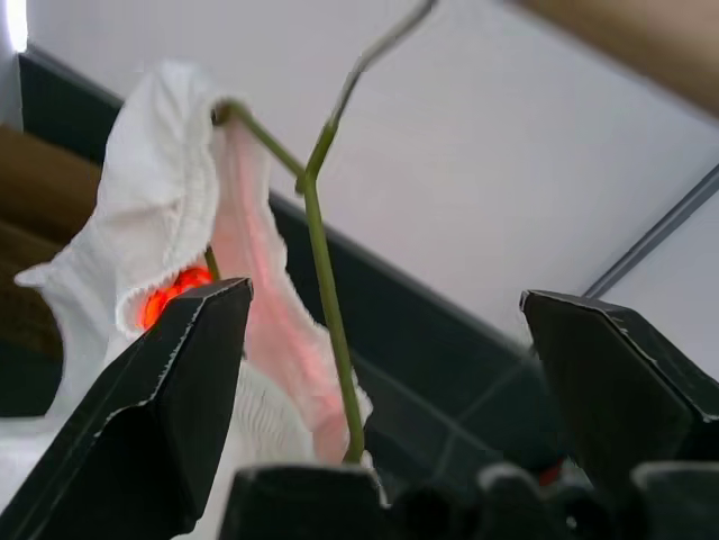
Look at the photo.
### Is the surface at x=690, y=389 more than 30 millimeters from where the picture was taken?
yes

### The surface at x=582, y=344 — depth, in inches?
The surface at x=582, y=344 sits about 3.2 inches away.

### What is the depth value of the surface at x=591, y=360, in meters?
The depth is 0.077 meters.

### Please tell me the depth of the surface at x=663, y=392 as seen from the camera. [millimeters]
Around 62 millimeters.

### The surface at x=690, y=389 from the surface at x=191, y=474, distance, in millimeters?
73 millimeters

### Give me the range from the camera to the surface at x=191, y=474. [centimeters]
Somewhere near 6.7 centimeters.

